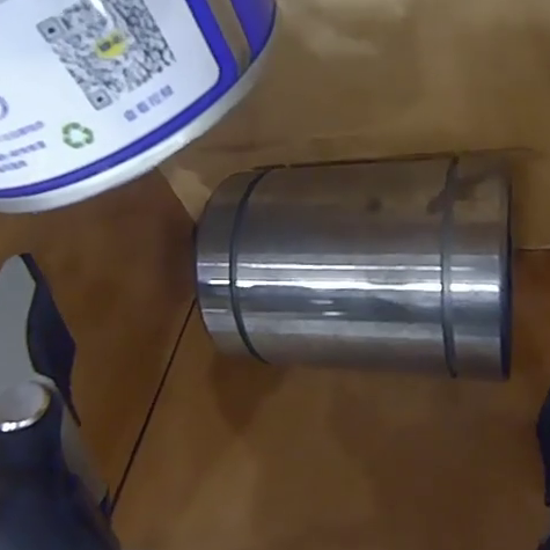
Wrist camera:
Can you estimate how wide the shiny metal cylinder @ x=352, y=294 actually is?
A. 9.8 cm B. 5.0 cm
B
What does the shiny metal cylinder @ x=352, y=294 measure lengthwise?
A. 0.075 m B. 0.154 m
A
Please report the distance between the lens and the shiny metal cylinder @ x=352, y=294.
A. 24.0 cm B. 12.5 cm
B
